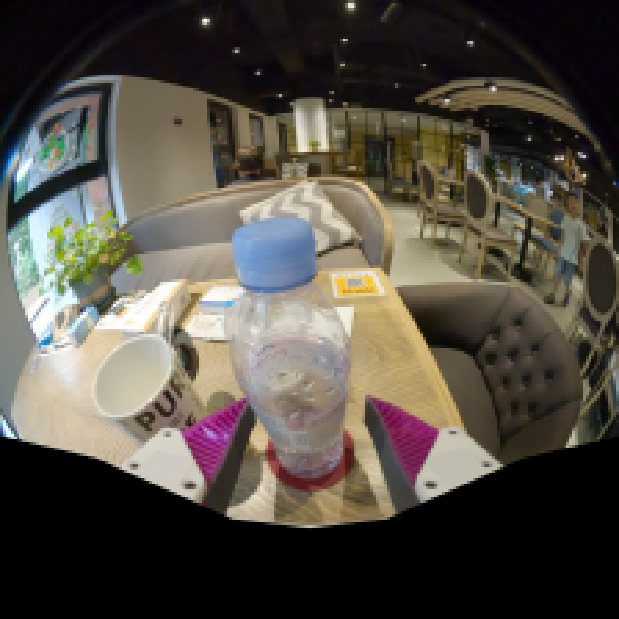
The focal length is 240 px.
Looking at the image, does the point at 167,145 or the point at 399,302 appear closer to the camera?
the point at 399,302

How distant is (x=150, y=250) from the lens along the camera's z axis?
141.1 centimetres

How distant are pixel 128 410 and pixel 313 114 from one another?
17.560ft

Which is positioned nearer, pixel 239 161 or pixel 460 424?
pixel 460 424

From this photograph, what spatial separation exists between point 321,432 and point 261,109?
6.075 meters

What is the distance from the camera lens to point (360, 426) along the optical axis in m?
0.237

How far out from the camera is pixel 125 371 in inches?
6.71

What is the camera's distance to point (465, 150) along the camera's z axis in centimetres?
435.1

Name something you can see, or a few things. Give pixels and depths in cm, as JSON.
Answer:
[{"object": "table", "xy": [393, 346], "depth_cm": 33.4}, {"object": "mug", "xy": [142, 377], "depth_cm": 18.4}, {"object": "bottle", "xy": [291, 360], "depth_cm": 9.9}, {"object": "sofa", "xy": [363, 211], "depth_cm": 110.7}]

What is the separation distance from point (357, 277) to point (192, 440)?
462 mm

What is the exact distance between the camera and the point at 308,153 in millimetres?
3749

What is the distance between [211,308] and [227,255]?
2.846 ft

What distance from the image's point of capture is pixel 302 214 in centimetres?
109.7

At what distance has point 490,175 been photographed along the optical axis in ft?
12.770

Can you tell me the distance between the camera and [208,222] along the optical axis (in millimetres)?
1325

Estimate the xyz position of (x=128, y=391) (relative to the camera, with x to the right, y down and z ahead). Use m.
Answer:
(-0.173, 0.079, 0.169)

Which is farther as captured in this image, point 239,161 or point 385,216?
point 239,161

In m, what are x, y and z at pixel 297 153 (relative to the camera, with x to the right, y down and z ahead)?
(-0.254, -2.819, 3.740)
